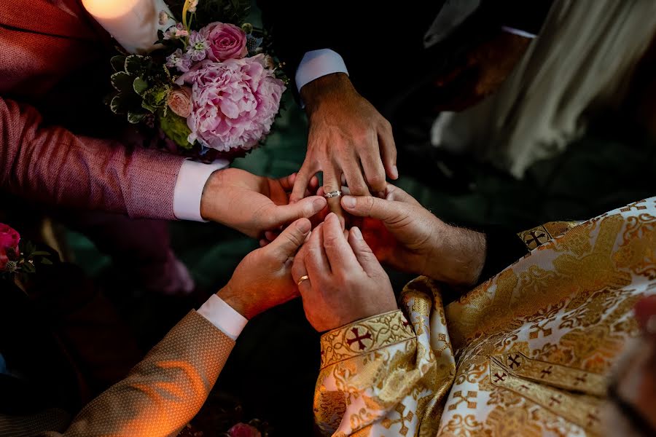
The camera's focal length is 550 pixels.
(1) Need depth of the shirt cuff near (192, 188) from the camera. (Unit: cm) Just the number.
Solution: 64.0
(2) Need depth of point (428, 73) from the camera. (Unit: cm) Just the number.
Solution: 84.3
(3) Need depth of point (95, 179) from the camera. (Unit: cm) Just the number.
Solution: 62.2
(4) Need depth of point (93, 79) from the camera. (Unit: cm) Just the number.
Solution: 64.7
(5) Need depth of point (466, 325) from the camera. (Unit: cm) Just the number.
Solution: 57.7
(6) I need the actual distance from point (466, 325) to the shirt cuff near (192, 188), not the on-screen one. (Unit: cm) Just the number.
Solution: 34.4
